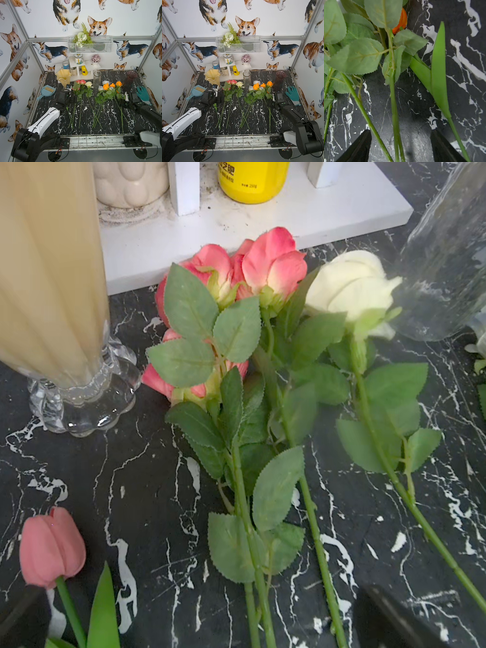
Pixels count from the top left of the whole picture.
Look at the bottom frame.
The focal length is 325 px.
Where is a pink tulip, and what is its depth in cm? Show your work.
Position in the image: (50, 547)
Opposite edges: (34, 516), (62, 577)
Size in pixels = sqrt((62 - 34)^2 + (577 - 516)^2) = 67 px
Actual size ≈ 3.9 cm
Distance = focal length * actual size / size in pixels = 325 * 3.9 / 67 = 18.9 cm
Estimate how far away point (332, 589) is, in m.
0.210
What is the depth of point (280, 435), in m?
0.250
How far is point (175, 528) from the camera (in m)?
0.228
